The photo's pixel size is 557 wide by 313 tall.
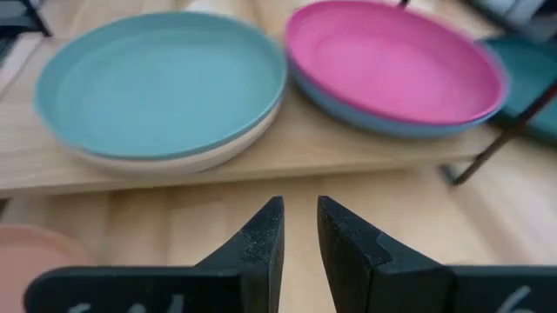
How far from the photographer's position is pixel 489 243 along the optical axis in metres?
0.23

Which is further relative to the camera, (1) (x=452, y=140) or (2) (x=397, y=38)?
(2) (x=397, y=38)

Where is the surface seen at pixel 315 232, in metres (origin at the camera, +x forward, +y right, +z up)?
(0.225, 0.030, -0.059)

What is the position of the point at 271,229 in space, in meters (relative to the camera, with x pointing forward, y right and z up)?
(0.077, -0.002, -0.019)

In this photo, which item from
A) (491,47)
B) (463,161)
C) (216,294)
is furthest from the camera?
(491,47)

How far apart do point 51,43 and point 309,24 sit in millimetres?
273

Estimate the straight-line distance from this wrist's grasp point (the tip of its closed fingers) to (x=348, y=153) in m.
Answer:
0.12

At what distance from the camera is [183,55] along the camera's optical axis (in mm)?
286

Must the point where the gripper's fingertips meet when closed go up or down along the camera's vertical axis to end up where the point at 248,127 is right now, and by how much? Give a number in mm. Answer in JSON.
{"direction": "up", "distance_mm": 40}

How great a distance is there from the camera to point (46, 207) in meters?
0.22

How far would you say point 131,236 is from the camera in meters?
0.21

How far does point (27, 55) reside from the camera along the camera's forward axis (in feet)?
0.92

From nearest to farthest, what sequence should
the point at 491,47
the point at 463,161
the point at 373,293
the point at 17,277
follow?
the point at 373,293, the point at 17,277, the point at 463,161, the point at 491,47

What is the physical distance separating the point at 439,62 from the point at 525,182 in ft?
0.47

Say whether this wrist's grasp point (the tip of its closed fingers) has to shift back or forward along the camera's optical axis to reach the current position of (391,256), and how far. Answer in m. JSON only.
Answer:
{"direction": "back", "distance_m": 0.047}

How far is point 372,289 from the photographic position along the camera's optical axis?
6.2 centimetres

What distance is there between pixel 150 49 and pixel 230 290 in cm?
30.3

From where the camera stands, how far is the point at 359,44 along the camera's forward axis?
0.30m

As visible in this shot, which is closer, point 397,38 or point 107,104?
point 107,104

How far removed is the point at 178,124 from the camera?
231 mm

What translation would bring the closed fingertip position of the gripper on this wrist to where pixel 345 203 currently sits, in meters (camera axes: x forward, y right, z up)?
(0.135, 0.048, -0.021)

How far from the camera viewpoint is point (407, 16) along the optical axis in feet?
1.02

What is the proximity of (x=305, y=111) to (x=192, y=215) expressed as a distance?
0.13 metres

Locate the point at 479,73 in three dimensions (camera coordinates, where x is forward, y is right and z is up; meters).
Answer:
(0.256, 0.184, 0.078)

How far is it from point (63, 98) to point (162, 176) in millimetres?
118

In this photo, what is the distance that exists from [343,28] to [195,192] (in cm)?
22.9
